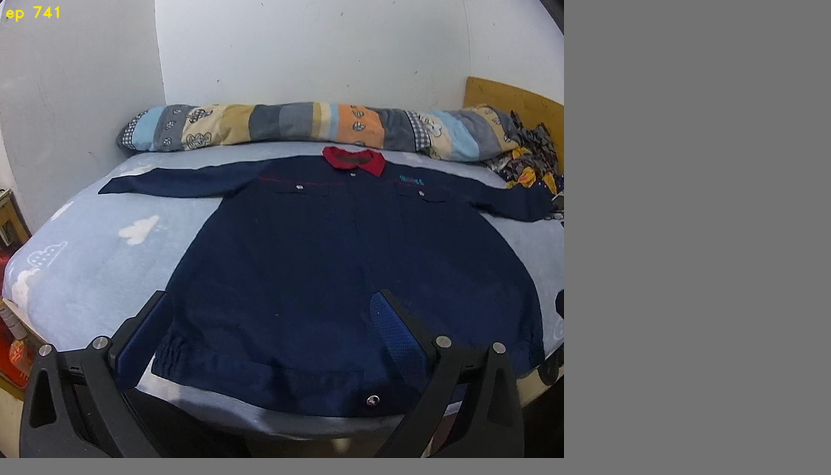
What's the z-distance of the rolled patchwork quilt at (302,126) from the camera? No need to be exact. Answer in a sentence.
I'd say 741 mm.
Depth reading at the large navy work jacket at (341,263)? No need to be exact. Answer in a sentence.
I'd say 302 mm.
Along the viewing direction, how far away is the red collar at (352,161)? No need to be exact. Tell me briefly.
Depth: 596 mm.
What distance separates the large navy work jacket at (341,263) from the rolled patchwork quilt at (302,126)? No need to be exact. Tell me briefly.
Somewhere around 591 mm.
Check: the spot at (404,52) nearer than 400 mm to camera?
no
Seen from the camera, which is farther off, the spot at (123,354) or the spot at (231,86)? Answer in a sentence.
The spot at (231,86) is farther.
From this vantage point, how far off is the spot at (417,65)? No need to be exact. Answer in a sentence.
Its depth is about 934 mm.
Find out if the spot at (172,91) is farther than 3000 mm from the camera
no
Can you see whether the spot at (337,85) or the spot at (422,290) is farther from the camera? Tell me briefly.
Farther: the spot at (337,85)
